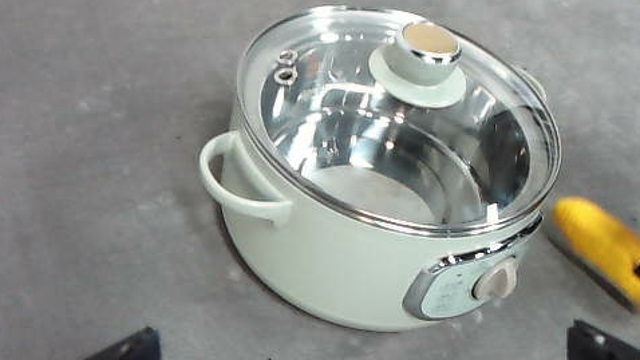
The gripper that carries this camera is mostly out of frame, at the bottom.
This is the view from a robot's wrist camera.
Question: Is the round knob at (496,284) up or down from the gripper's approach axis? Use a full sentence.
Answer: In the tool frame, the vertical direction toward the round knob at (496,284) is down.

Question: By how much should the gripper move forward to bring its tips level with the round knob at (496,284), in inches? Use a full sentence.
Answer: Along the gripper's pointing direction, the round knob at (496,284) lies ahead of the fingertips by 10.4 in.

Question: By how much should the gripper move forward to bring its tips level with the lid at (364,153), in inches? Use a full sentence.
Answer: Along the gripper's pointing direction, the lid at (364,153) lies ahead of the fingertips by 16.9 in.

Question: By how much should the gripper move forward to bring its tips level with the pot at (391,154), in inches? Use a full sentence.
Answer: Along the gripper's pointing direction, the pot at (391,154) lies ahead of the fingertips by 16.8 in.

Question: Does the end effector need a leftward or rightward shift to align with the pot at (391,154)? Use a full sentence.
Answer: The pot at (391,154) is positioned to the gripper's right.

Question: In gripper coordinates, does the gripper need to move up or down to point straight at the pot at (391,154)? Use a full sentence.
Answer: For pointing at the pot at (391,154), the required vertical shift in the gripper's frame is down.

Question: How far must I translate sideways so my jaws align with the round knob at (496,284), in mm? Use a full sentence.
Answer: The horizontal offset in the image from the tool tip to the round knob at (496,284) is 91 mm to the right.

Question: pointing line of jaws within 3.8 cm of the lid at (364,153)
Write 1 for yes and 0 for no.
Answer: 0

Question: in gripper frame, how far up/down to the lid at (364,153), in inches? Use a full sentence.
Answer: The gripper's vertical error to the lid at (364,153), expressed in its own frame, is 2.5 in down.

